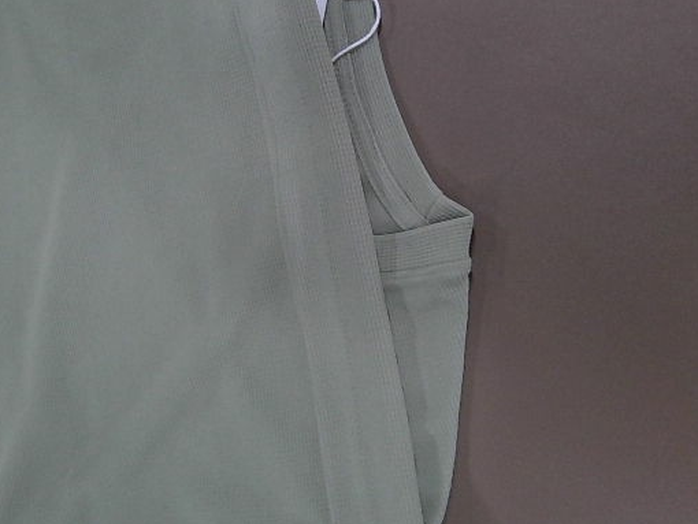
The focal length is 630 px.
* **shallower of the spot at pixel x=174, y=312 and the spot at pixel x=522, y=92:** the spot at pixel x=522, y=92
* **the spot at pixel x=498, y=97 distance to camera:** 0.283 metres
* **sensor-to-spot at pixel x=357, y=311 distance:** 0.310 metres
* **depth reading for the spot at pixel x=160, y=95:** 0.348 metres
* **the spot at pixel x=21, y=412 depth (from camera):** 0.386 metres
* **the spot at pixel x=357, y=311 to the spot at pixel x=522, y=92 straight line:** 0.127 metres
